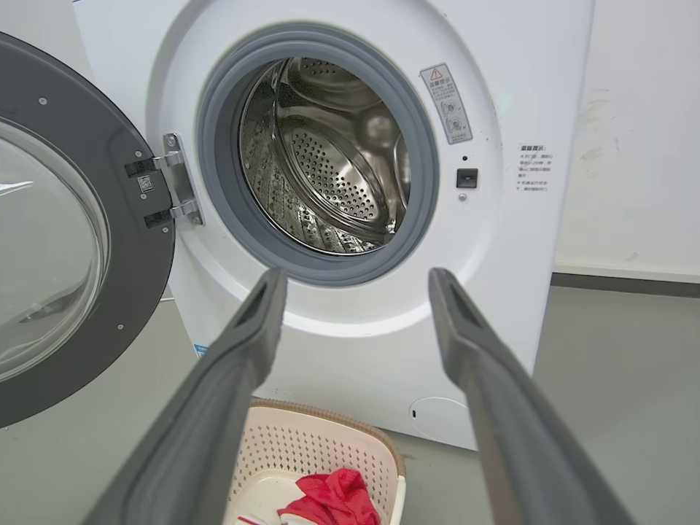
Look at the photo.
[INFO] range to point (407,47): 361 mm.
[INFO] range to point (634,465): 571 mm.
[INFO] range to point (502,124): 348 mm.
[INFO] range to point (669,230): 855 mm.
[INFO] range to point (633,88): 755 mm.
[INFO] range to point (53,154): 402 mm.
